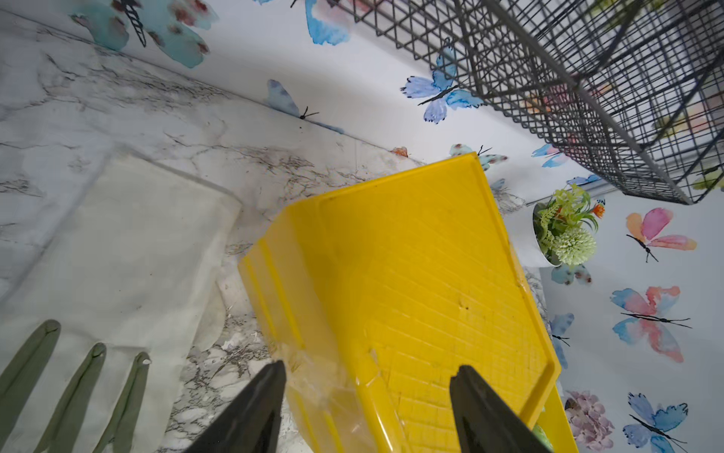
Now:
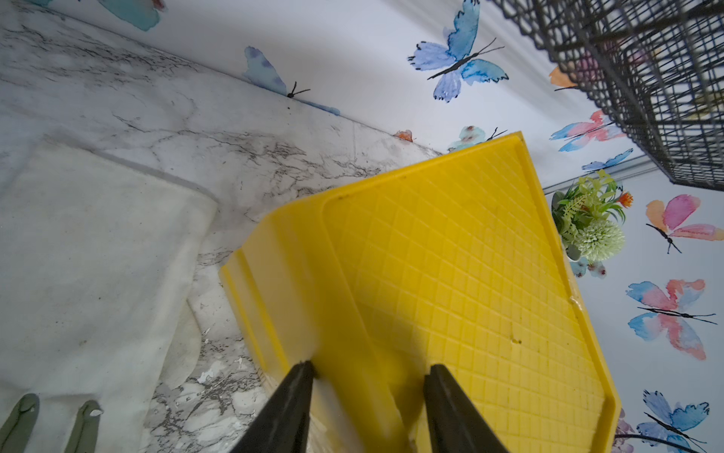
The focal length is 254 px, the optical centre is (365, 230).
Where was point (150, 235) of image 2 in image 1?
[189, 227]
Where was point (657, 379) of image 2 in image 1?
[639, 381]
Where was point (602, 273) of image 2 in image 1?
[588, 281]
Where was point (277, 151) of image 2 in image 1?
[290, 163]
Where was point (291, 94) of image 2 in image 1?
[303, 116]
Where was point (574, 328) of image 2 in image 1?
[519, 300]
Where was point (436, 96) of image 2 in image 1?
[426, 119]
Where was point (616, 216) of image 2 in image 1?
[590, 225]
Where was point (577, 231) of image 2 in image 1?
[553, 237]
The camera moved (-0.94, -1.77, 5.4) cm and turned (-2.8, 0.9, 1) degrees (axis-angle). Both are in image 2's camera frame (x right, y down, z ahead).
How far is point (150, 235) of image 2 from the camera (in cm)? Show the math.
In image 1: (189, 227)
Lens distortion: small
Without the rotation = (189, 227) rotated by (2.8, -0.9, -1) degrees = (183, 218)
Parallax in x = 183 − 150 = 33 px
Pixels from centre = 183 − 365 = -182 px
Depth = (focal length × move right − pixels from centre × move ahead) ÷ parallax = (254 × (-0.94) − (-182) × 5.4) ÷ 33 = (-238.76 − (-982.8)) ÷ 33 = 744.04 ÷ 33 = 22.5 cm
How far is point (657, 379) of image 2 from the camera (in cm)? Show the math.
In image 1: (639, 381)
Lens distortion: small, but non-square pixels can throw off triangulation
Estimated depth ≈ 53.8 cm
